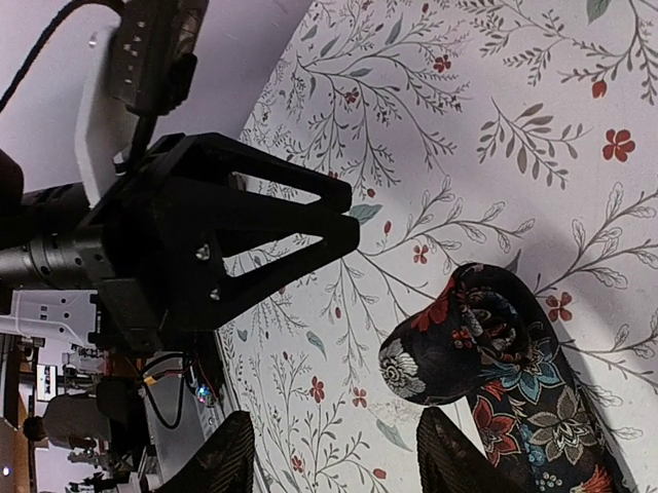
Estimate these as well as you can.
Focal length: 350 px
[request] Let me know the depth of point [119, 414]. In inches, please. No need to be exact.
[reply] 78
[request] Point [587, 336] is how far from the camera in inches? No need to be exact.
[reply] 5
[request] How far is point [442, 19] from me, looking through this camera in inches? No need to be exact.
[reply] 8
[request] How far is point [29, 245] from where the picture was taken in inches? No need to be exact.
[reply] 5
